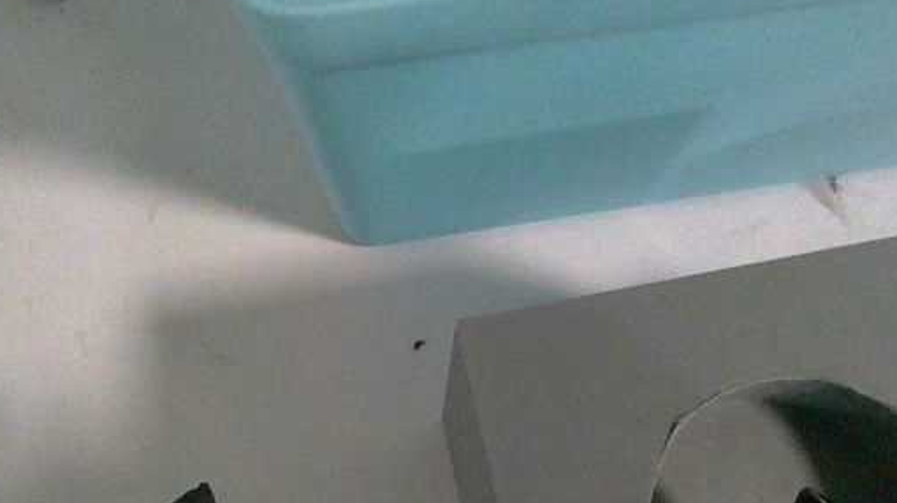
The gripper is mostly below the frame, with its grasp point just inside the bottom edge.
Q: What's the approach-axis offset to the box located at <486, 69> from the fingertips, in m? Return JSON.
A: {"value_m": 0.046}
Q: Shift needed to aim at the box located at <486, 69>, excluding any forward motion, in m? Return JSON. Count left and down as positive.
A: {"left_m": -0.001, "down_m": -0.051}
